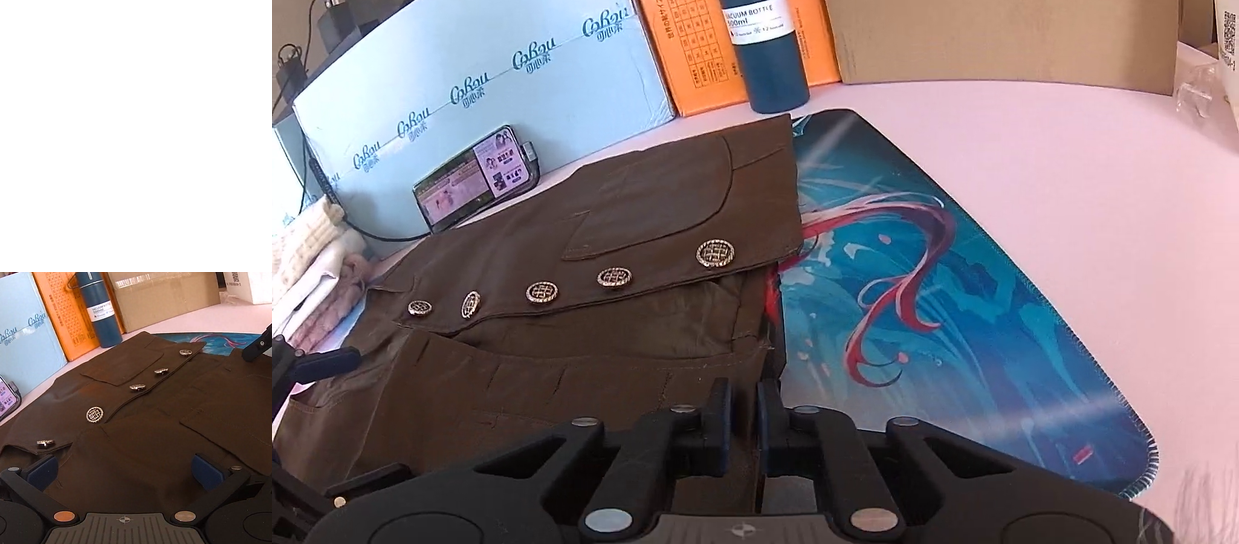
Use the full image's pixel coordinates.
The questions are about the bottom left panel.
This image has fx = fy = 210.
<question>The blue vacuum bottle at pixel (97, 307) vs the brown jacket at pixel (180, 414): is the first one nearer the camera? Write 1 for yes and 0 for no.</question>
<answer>0</answer>
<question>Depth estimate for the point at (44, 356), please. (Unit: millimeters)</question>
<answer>Its depth is about 455 millimeters.</answer>
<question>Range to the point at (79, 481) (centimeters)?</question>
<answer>I'd say 16.0 centimeters.</answer>
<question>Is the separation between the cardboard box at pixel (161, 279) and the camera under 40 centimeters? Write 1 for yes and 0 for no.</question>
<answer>0</answer>
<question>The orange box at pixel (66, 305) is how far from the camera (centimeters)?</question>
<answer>That's 47.4 centimeters.</answer>
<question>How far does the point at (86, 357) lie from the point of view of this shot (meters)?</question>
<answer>The camera is 0.519 meters from the point at (86, 357).</answer>
